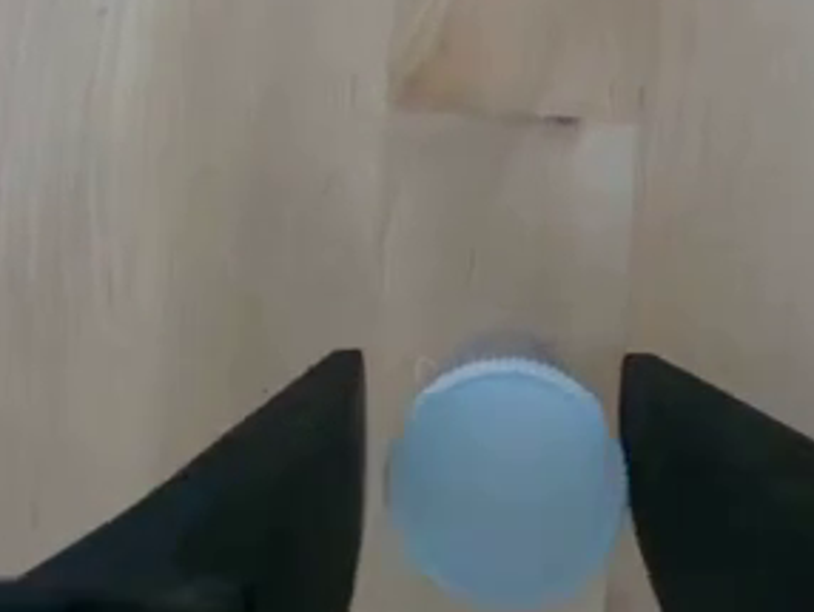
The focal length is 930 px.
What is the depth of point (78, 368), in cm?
16.3
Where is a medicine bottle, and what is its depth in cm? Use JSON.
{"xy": [505, 485], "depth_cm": 9.7}
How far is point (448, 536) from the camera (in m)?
0.098
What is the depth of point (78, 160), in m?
0.164
